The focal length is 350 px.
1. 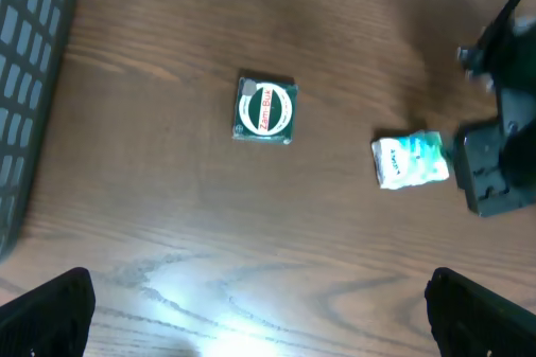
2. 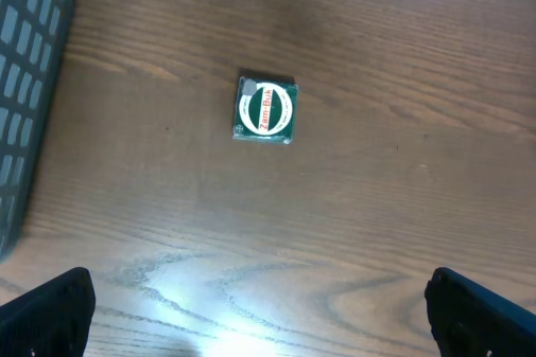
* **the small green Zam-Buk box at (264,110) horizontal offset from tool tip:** right: 0.007 m
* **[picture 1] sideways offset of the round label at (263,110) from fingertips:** right: 0.006 m
